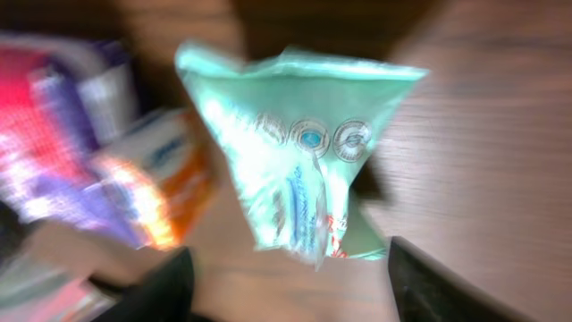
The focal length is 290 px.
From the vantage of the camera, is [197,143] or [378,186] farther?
[197,143]

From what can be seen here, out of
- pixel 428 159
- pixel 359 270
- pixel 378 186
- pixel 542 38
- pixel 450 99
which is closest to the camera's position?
pixel 542 38

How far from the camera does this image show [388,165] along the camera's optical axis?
14.3 centimetres

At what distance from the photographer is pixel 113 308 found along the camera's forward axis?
6.1 centimetres

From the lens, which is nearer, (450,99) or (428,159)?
(450,99)

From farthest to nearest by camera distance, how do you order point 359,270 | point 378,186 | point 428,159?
point 359,270
point 378,186
point 428,159

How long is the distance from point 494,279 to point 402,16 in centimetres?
15.3

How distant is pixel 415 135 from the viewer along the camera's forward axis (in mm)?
128

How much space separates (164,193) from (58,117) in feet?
0.19

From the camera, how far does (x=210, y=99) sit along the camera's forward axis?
10.6 centimetres

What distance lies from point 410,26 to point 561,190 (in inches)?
3.57

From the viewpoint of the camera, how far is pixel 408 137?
0.13 metres

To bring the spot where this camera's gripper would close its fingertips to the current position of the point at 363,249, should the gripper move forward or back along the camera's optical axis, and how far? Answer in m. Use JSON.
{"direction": "forward", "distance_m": 0.035}

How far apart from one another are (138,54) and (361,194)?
0.15 metres

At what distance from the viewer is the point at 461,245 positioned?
0.16 m

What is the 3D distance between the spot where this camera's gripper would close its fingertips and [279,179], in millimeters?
31

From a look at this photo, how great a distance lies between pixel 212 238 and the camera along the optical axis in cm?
27.0

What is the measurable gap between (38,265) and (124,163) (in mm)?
891

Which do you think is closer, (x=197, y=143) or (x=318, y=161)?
(x=318, y=161)

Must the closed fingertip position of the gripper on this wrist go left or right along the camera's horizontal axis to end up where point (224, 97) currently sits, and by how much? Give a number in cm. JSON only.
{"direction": "left", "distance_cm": 2.1}

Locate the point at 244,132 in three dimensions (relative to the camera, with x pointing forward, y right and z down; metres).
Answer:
(0.104, -0.014, -0.010)

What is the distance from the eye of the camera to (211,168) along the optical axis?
200 mm

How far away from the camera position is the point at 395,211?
6.27 inches

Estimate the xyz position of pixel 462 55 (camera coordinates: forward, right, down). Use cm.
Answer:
(10.1, 6.3, -3.6)

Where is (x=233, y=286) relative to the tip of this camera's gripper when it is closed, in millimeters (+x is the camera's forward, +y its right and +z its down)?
(226, -55, 106)

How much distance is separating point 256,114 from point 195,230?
0.21 meters

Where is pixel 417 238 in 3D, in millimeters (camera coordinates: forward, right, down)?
(166, 77, 45)
